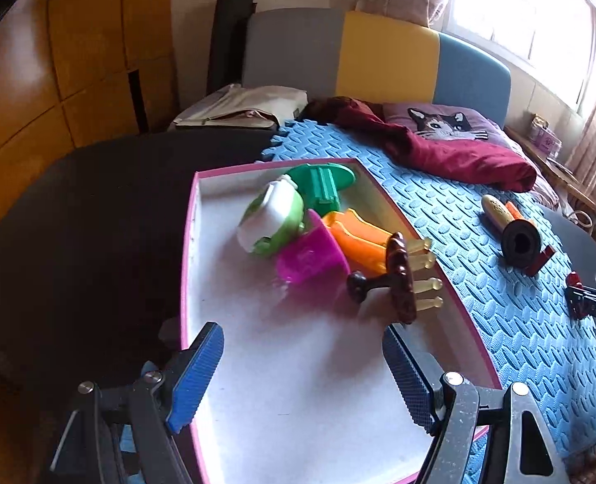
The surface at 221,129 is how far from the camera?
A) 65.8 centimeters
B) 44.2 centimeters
B) 44.2 centimeters
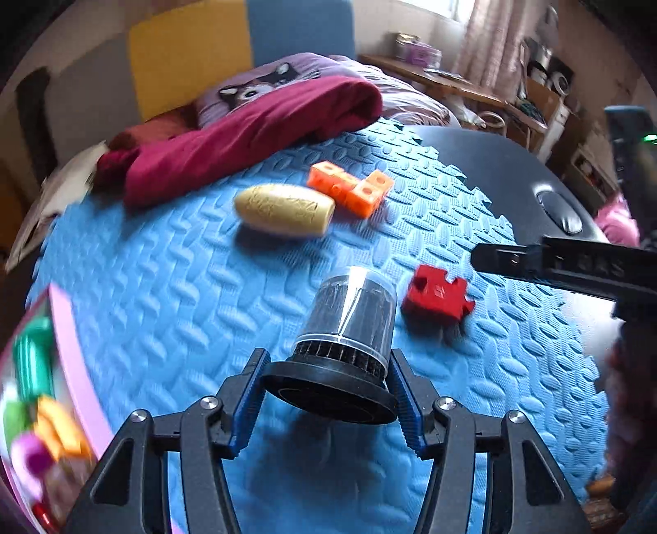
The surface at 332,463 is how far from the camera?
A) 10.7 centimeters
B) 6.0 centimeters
A) 10.7 centimeters
